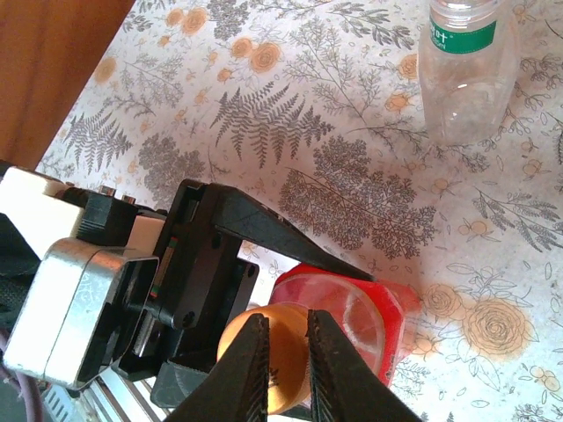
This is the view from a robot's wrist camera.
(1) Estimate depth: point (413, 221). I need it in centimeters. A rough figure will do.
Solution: Maybe 30cm.
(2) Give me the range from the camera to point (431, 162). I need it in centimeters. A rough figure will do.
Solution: It's roughly 31cm from the lens.
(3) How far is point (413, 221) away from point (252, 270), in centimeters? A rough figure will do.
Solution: ~16cm
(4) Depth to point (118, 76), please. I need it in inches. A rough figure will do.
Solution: The depth is 21in.
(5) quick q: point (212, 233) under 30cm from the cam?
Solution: yes
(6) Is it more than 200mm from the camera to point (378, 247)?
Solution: yes
